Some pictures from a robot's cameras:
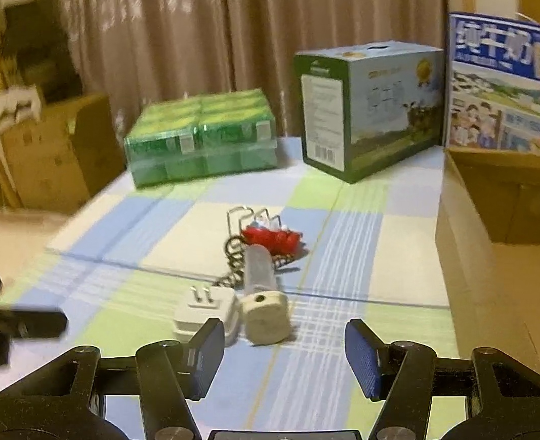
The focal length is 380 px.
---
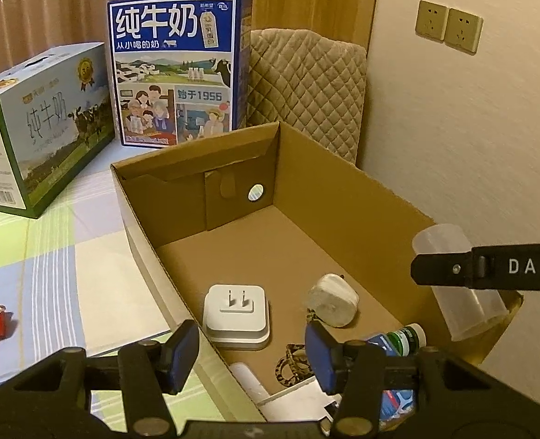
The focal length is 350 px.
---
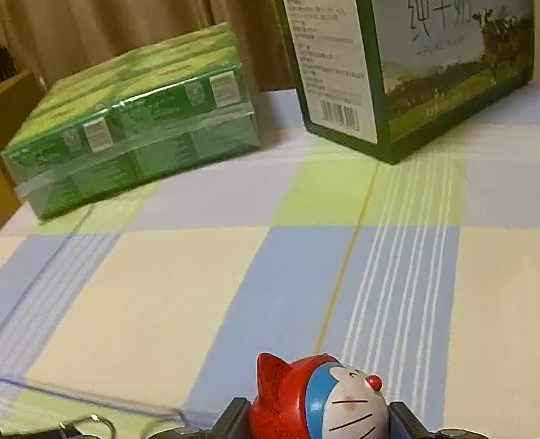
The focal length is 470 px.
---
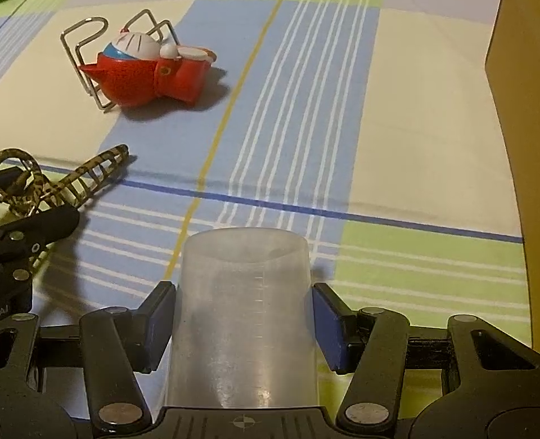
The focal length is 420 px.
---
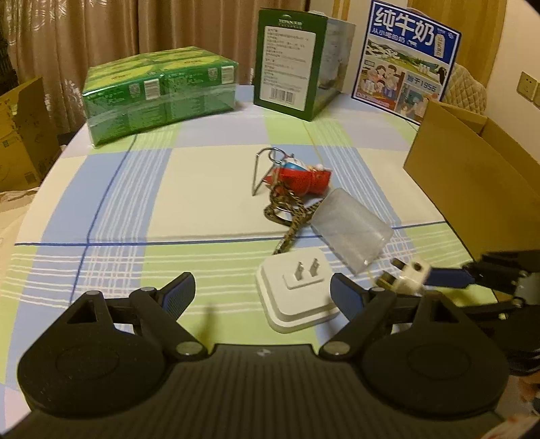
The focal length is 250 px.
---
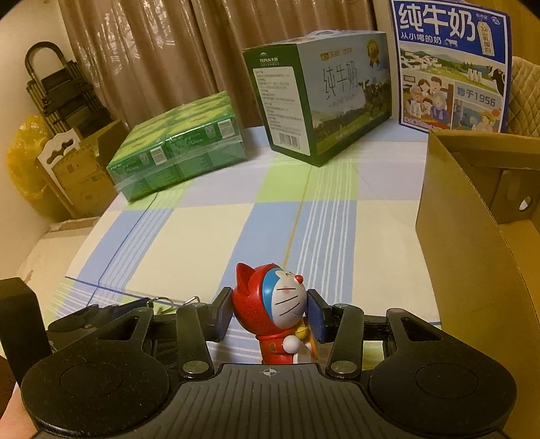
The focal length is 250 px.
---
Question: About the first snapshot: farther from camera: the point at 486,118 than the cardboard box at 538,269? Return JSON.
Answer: {"answer": true}

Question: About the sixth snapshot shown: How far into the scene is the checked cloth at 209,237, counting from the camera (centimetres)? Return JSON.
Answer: {"answer_cm": 34.3}

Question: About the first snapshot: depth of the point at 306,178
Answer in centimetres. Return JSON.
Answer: {"answer_cm": 64.2}

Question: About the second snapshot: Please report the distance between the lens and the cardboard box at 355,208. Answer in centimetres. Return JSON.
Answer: {"answer_cm": 35.9}

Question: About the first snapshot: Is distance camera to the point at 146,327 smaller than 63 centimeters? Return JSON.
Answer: {"answer": true}

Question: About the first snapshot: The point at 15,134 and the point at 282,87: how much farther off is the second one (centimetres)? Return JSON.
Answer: {"answer_cm": 38.3}

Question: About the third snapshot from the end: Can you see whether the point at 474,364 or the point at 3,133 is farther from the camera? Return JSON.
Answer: {"answer": "point at 3,133"}

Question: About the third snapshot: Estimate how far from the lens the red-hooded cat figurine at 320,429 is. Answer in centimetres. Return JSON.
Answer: {"answer_cm": 10.8}

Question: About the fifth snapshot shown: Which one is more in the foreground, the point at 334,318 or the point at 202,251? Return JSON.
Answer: {"answer": "point at 334,318"}

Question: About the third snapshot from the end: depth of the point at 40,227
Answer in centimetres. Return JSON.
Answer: {"answer_cm": 18.3}

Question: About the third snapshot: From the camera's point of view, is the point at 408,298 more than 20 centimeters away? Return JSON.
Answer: {"answer": true}

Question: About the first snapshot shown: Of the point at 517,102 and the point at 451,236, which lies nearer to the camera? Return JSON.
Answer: {"answer": "point at 451,236"}

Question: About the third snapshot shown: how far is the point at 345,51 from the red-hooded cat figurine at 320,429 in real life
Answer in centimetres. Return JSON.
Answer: {"answer_cm": 33.4}

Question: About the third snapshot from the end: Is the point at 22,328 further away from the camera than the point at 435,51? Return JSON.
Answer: {"answer": false}

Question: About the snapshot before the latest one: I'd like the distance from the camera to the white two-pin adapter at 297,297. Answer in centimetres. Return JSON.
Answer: {"answer_cm": 17.9}

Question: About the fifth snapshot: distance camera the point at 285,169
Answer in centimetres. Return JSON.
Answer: {"answer_cm": 26.3}

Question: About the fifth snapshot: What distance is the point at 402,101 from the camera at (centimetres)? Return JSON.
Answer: {"answer_cm": 51.1}

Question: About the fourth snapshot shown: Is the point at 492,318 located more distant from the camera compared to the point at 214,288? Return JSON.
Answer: {"answer": true}

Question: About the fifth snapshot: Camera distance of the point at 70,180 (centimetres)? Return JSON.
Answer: {"answer_cm": 28.1}

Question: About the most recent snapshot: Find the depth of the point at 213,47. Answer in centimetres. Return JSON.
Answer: {"answer_cm": 99.7}

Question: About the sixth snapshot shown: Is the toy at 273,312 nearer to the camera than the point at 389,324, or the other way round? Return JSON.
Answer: {"answer": "point at 389,324"}

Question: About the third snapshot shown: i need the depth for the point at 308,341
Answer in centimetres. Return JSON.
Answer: {"answer_cm": 27.6}

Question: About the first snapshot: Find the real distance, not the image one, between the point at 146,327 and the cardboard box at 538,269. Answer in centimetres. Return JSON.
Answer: {"answer_cm": 46.5}

